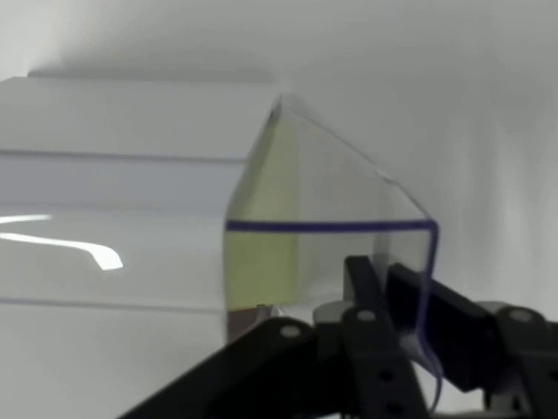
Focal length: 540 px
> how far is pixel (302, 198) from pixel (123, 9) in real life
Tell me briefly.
Roughly 10.6 cm in a straight line.
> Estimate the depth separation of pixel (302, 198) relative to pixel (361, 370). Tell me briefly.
About 14.2 cm further away.
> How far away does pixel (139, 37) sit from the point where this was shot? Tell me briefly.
It's about 22.3 cm away.
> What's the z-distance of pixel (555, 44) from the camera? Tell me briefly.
Maybe 20.8 cm.
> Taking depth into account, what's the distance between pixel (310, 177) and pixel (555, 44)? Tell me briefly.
Close to 10.8 cm.
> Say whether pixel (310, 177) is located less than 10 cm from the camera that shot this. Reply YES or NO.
NO
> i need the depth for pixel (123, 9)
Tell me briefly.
22.0 cm from the camera.
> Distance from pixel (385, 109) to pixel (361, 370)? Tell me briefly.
~14.7 cm
